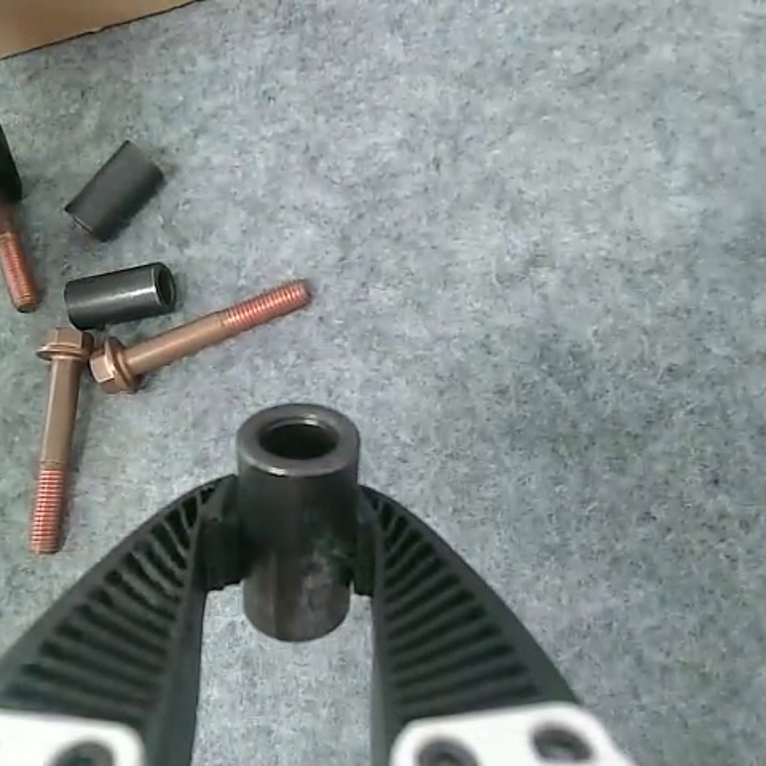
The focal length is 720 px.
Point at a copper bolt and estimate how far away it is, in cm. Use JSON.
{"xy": [120, 367], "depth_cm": 23.6}
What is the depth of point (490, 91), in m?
0.249
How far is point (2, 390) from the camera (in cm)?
26.1
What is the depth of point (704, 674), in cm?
18.6
